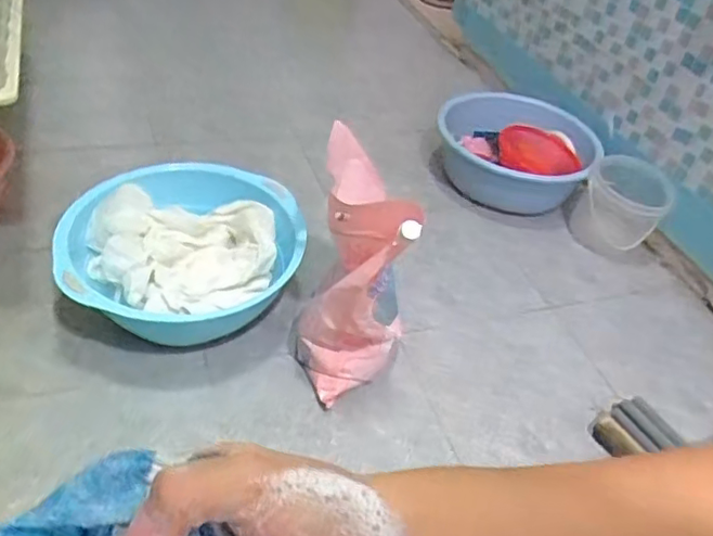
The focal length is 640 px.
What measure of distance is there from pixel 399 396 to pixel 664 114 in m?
0.777

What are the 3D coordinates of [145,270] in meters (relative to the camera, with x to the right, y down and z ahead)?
(-0.316, 0.004, 0.966)

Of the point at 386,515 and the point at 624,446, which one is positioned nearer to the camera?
the point at 386,515

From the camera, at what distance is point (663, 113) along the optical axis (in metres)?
1.246

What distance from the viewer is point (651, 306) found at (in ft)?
3.879

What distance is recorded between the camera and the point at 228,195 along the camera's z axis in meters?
1.087

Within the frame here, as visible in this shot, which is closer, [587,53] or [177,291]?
[177,291]

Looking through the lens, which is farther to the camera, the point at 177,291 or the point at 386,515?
the point at 177,291

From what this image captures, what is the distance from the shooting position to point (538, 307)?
1.137m

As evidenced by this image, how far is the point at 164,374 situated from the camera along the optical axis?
916 millimetres

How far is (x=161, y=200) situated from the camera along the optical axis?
110.3 cm

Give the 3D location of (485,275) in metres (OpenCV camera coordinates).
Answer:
(0.240, 0.013, 1.192)

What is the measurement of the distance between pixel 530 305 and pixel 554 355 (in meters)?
0.108

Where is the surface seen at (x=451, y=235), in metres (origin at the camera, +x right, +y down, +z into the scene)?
(0.198, -0.067, 1.344)

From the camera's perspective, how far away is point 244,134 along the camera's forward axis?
1.611 meters

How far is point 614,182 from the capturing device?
1297 mm

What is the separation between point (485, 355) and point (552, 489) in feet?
2.609

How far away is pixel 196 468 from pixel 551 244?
113.3 centimetres

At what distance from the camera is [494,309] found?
1.121 m

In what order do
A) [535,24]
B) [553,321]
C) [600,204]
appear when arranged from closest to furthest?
[553,321]
[600,204]
[535,24]

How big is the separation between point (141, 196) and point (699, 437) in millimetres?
929

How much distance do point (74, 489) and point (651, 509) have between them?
0.221 meters

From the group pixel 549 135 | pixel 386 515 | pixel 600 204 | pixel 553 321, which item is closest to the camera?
pixel 386 515
